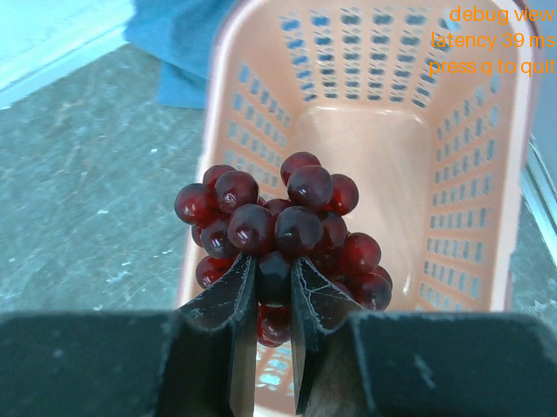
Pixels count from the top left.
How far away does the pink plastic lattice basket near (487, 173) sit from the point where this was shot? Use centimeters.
approximately 21.5 centimetres

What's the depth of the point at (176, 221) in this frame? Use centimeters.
approximately 42.1 centimetres

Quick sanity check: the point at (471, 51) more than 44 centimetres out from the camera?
no

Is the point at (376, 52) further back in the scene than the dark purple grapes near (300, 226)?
yes

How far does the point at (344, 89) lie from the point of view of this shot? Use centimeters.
approximately 34.2 centimetres

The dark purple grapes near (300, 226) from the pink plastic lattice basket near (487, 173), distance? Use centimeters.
approximately 16.0 centimetres

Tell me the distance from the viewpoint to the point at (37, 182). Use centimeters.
approximately 47.7 centimetres

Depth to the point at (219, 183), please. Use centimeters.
approximately 13.8 centimetres

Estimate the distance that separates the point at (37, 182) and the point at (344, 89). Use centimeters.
approximately 43.7 centimetres

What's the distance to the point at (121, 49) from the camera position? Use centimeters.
approximately 45.8 centimetres

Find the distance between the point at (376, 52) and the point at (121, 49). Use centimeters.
approximately 35.7 centimetres

